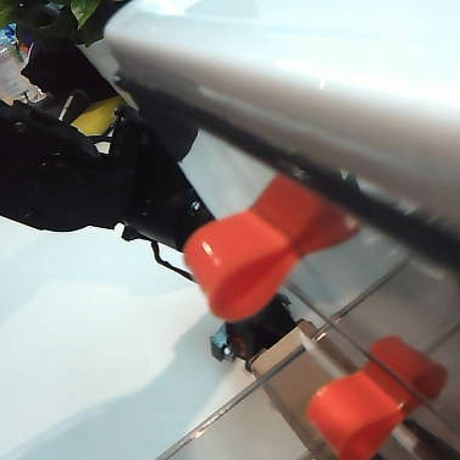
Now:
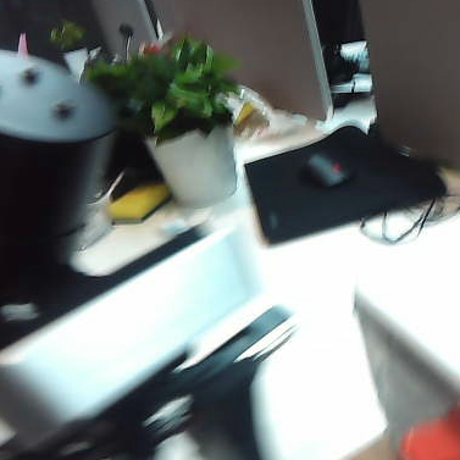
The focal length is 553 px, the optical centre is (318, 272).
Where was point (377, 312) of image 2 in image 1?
[147, 33]
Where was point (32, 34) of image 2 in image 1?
out of view
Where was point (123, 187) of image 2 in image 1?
[76, 109]
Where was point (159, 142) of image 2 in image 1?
[89, 42]
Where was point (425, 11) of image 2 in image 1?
out of view
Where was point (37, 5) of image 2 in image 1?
out of view
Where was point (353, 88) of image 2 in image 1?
out of view
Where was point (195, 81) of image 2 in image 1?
out of view
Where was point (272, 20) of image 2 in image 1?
out of view
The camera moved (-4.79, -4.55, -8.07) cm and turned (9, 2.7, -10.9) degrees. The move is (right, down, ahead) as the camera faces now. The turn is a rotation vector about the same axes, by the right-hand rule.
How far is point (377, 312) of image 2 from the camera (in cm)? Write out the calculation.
Match in image 1: (147, 33)
Lens distortion: small
With the camera's turn undone = (147, 33) rotated by (-9, -2.7, 10.9) degrees = (167, 99)
Shift in y = 99 - 312 = -213 px
Pixels from centre = 99 - 272 = -173 px
Depth = (focal length · move down - pixels from centre · move ahead) / shift = (553 · (-4.55) - (-173) · (-8.07)) / (-213) = (-2516.15 - 1396.11) / (-213) = -3912.26 / (-213) = 18.4 cm
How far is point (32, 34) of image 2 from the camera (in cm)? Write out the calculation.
Match in image 1: out of view, so can't triangulate
Estimated depth ≈ 312.7 cm
